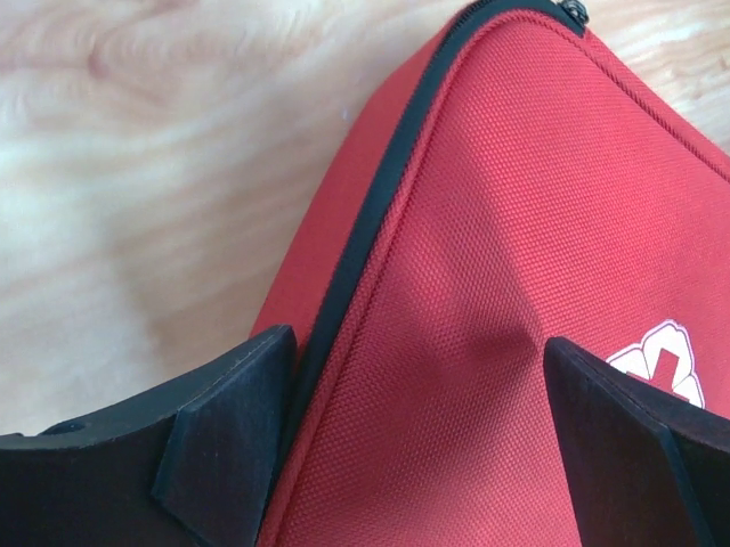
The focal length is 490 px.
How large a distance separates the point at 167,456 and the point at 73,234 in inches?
6.10

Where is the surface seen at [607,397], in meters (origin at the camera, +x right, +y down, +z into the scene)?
(0.047, 0.024, 0.090)

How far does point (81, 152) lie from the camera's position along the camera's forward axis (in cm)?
20.3

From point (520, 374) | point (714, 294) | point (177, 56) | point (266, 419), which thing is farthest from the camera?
point (177, 56)

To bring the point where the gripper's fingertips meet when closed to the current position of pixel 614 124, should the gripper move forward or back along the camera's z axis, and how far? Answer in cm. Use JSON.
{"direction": "forward", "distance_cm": 2.1}

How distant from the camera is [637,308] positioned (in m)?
0.170

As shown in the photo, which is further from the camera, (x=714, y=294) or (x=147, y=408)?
(x=714, y=294)

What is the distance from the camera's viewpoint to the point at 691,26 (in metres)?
0.316

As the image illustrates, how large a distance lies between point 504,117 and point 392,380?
0.088 metres

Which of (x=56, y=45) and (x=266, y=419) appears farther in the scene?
(x=56, y=45)

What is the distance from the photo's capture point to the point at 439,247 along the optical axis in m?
0.142

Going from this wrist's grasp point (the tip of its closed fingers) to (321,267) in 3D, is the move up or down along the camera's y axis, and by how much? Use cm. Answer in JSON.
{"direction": "up", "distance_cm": 2.2}

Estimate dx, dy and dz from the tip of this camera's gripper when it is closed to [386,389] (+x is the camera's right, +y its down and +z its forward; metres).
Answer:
(-0.010, 0.012, -0.013)

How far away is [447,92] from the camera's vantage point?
14.5cm

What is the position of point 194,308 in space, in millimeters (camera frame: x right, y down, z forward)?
(-71, 15, 218)

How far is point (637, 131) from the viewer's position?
174 millimetres

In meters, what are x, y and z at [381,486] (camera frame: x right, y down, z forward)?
(0.005, 0.059, 0.135)

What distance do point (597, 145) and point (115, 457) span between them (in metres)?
0.166

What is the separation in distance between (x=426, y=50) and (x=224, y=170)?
0.106 meters

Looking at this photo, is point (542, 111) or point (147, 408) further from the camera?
point (542, 111)

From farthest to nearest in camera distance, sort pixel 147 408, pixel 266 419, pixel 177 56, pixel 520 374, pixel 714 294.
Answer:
pixel 177 56, pixel 714 294, pixel 520 374, pixel 266 419, pixel 147 408

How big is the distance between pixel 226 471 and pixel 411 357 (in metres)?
0.057

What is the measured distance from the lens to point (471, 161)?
5.75 inches

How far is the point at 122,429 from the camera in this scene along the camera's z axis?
7.5cm

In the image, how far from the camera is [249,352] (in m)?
0.121

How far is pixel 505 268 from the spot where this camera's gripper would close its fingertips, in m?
0.035

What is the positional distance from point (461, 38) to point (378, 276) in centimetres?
7.9
